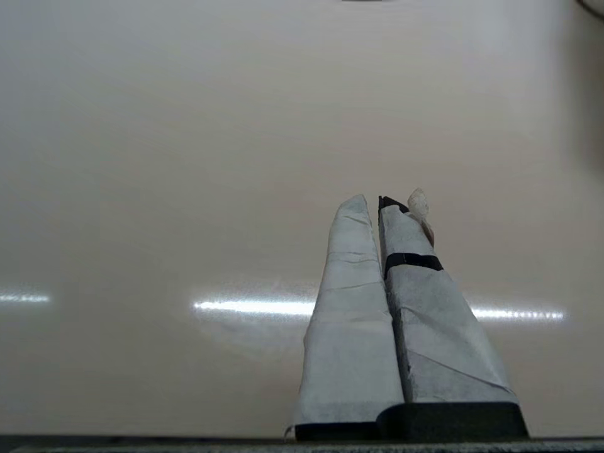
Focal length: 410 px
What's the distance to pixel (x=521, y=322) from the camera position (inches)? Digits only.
8.8
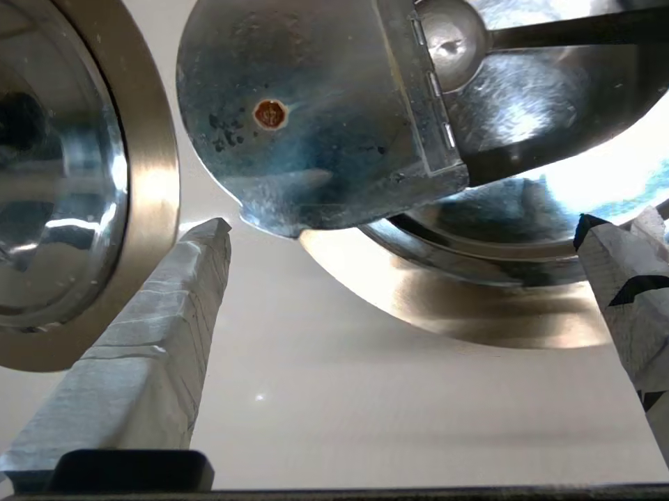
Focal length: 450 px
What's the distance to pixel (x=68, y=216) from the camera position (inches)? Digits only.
12.5
